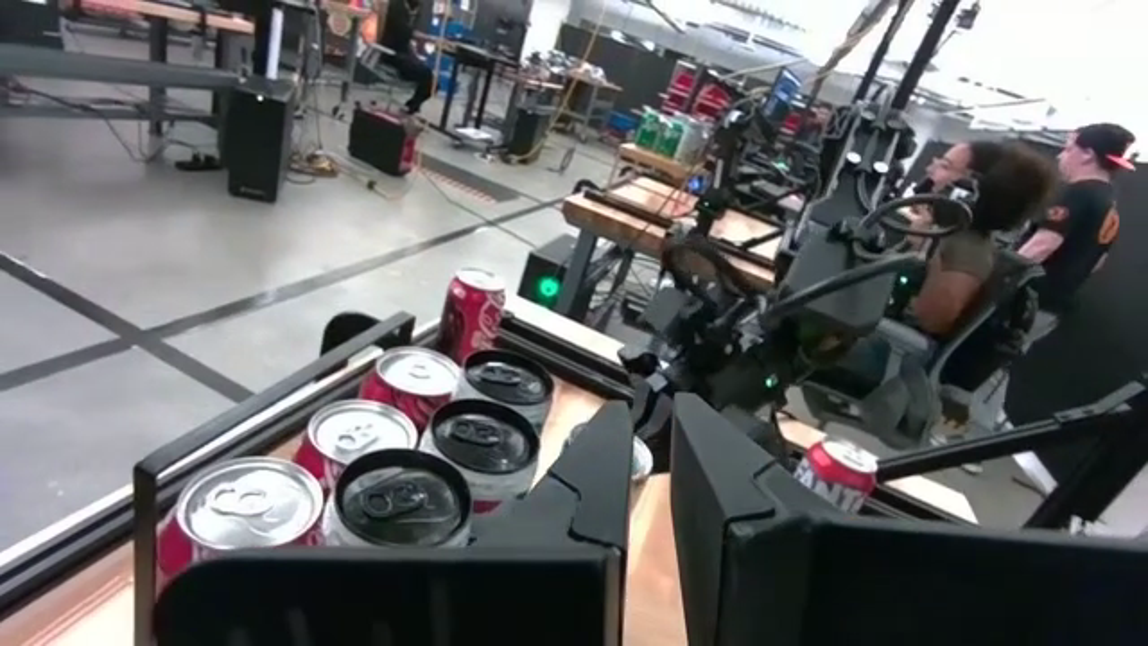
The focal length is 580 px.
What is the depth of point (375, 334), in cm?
37.5
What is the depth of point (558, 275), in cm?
236.6
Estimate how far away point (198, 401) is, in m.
1.77
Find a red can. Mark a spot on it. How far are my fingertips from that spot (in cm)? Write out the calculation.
Where the fingertips would meet: at (631, 429), depth ≈ 11.0 cm
Red can: at (469, 323), depth ≈ 64.6 cm
Ahead = object depth - fingertip depth = 64.6 - 11.0 = 53.6 cm
Right of the fingertips ≈ -13.1 cm
Down from the fingertips ≈ -2.3 cm
Straight-line distance = sqrt(ahead^2 + right^2 + down^2) = sqrt(53.6^2 + (-13.1)^2 + (-2.3)^2) = 55.2 cm
